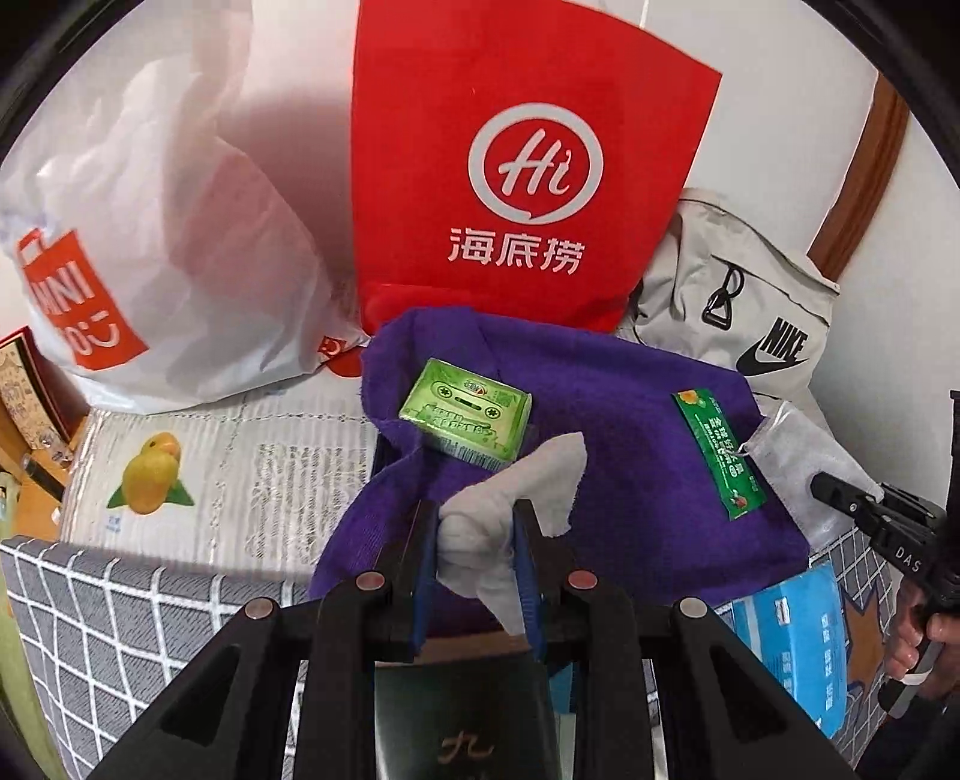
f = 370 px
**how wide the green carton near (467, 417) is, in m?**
0.075

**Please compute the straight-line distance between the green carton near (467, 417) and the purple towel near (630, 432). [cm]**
13.7

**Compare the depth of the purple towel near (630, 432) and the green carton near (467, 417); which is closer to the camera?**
green carton

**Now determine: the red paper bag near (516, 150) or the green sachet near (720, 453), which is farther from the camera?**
green sachet

